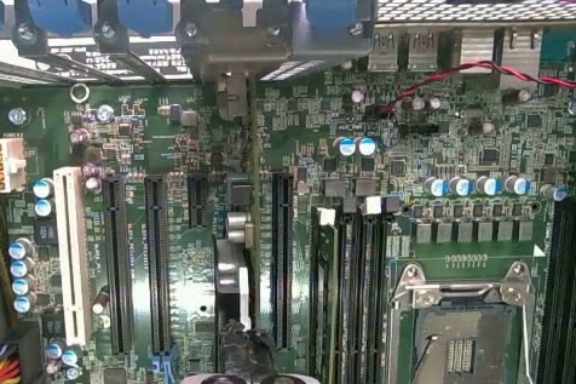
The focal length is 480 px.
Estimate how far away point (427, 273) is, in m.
0.242
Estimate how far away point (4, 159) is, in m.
0.206
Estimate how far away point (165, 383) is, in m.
0.246
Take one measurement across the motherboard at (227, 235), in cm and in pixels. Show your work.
Actual span ≈ 27.6 cm
Endpoints: (7, 220), (551, 258)
Apparent span = √((551 − 7)² + (258 − 220)²) = 545 px
